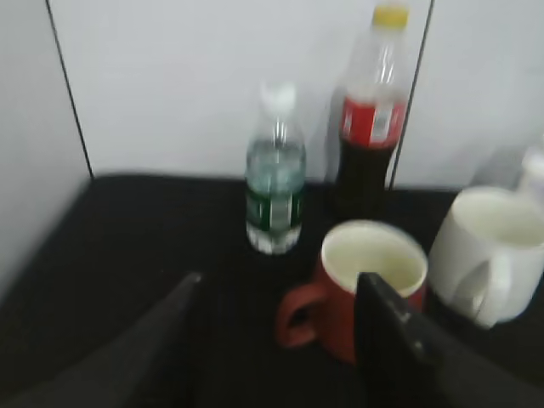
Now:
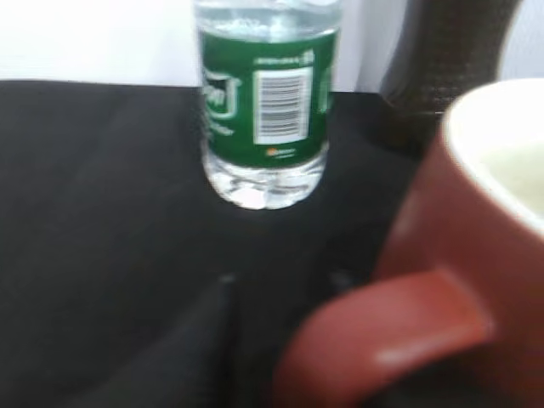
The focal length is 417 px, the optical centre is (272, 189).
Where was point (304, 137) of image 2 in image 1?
[289, 224]
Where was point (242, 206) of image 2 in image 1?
[262, 252]
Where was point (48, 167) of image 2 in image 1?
[173, 228]
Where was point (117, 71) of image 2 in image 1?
[195, 168]
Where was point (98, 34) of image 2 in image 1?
[187, 151]
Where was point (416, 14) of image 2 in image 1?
[343, 166]
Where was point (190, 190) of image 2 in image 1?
[239, 242]
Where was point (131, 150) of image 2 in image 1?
[209, 219]
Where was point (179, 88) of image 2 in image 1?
[228, 179]
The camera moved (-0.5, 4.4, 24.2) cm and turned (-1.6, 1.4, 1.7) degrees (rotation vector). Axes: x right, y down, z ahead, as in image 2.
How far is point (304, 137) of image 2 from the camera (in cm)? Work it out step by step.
In image 1: (289, 224)
Lens distortion: small
Without the rotation = (289, 224) rotated by (1.6, -1.4, -1.7) degrees = (280, 212)
Shift in y = 212 - 137 = 75 px
Pixels from centre = 212 - 189 = 23 px
Depth = (focal length * move down - pixels from centre * move ahead) / shift = (417 * 4.4 - 23 * 24.2) / 75 = (1834.8 - 556.6) / 75 = 1278.2 / 75 = 17.0 cm
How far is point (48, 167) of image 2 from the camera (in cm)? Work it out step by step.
In image 1: (173, 228)
Lens distortion: small
Without the rotation = (173, 228) rotated by (1.6, -1.4, -1.7) degrees = (163, 220)
Shift in x = 163 - 48 = 115 px
Pixels from centre = 163 - 272 = -109 px
Depth = (focal length * move right - pixels from centre * move ahead) / shift = (417 * (-0.5) - (-109) * 24.2) / 115 = (-208.5 - (-2637.8)) / 115 = 2429.3 / 115 = 21.1 cm
